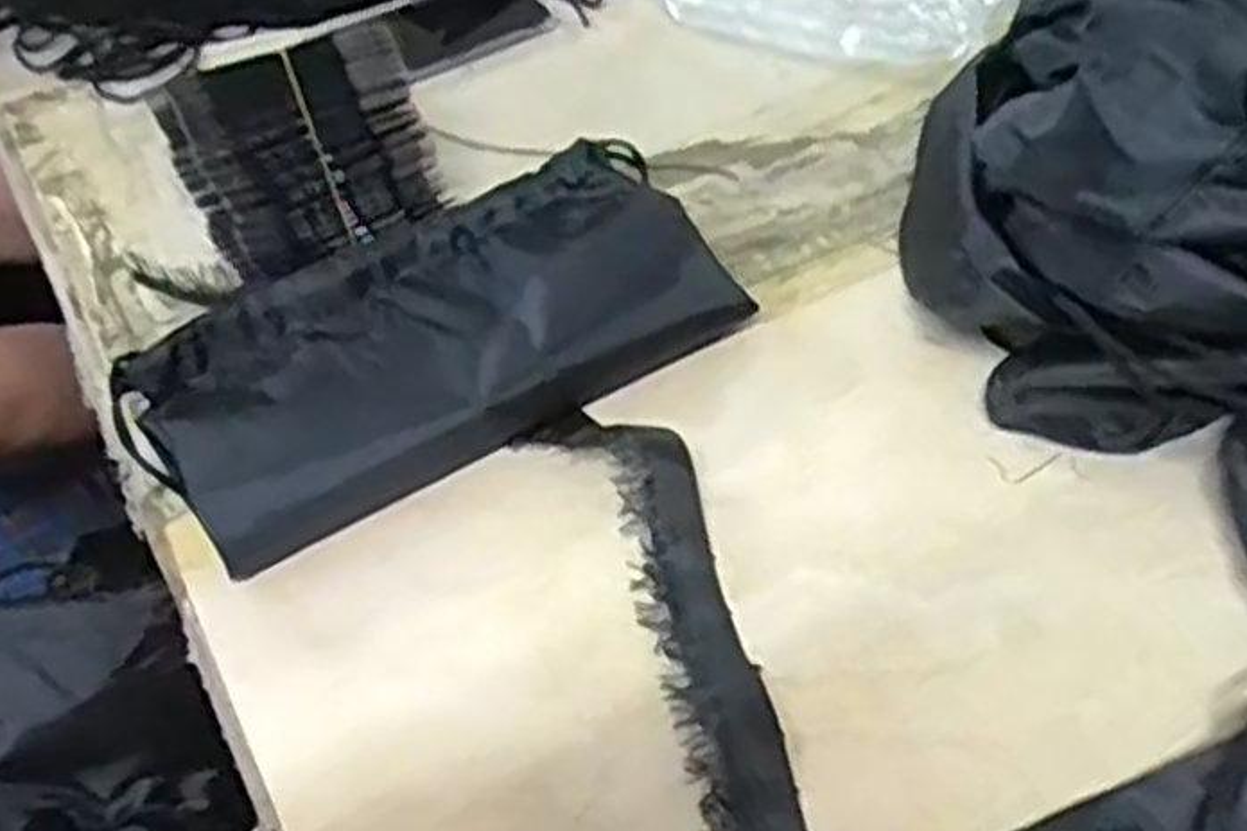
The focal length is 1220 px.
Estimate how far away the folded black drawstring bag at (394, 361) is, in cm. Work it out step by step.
Edges: (158, 479), (685, 209)
Physical size ≈ 28.9 cm
Size in the image = √((685 - 158)² + (479 - 209)²) = 592 px
Depth = focal length · physical size / size in the image = 1220 · 28.9 / 592 = 59.6 cm
